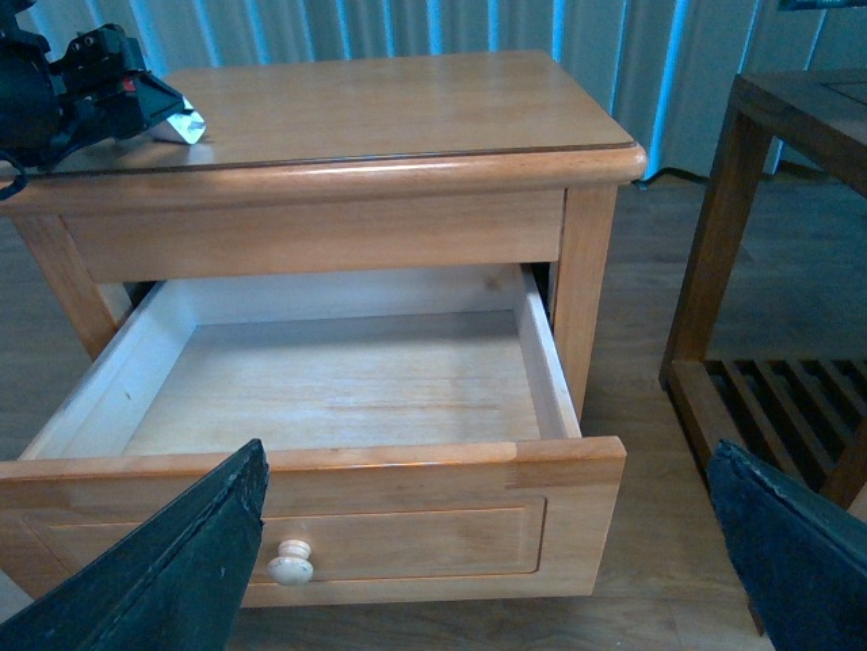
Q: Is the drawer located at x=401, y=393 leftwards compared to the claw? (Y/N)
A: Y
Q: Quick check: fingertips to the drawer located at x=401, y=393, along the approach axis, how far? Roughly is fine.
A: 0.30m in the pointing direction.
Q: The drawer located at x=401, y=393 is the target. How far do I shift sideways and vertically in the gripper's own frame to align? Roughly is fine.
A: Move 0.04m left and 0.21m down.
